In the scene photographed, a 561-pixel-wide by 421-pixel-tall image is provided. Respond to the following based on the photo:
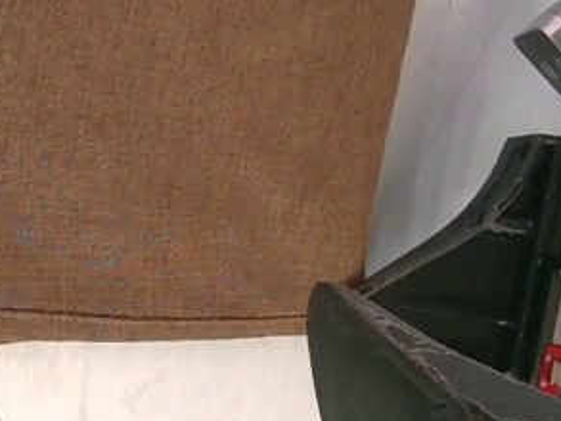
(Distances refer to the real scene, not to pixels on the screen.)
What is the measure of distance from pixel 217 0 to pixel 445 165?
16.9cm

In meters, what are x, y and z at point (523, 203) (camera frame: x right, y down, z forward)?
(0.093, -0.003, 0.351)

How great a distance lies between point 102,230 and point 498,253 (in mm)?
162

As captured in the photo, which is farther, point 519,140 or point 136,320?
point 519,140

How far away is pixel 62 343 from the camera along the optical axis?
0.283m

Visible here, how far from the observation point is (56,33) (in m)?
0.254

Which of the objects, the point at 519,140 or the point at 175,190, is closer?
the point at 175,190

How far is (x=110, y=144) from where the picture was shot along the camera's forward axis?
0.277 m

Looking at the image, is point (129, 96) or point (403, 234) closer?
point (129, 96)

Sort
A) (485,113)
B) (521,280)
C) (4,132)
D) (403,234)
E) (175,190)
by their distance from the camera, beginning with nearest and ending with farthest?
1. (4,132)
2. (175,190)
3. (521,280)
4. (403,234)
5. (485,113)

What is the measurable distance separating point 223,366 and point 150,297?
5.8 cm

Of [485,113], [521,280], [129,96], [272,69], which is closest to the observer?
[129,96]

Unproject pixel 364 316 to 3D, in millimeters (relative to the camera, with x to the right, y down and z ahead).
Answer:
(12, 16, 127)

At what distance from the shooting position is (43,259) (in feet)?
0.882

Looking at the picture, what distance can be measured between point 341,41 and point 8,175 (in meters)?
0.153

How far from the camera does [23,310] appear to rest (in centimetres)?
26.7

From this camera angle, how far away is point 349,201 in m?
0.368

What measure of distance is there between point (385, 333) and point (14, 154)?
6.69 inches

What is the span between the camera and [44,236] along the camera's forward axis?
0.267 m

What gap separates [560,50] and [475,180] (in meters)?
0.105

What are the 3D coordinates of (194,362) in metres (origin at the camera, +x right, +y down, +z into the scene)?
(-0.035, 0.061, 0.330)

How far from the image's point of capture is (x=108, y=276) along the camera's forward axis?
0.949 feet

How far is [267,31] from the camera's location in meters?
0.315
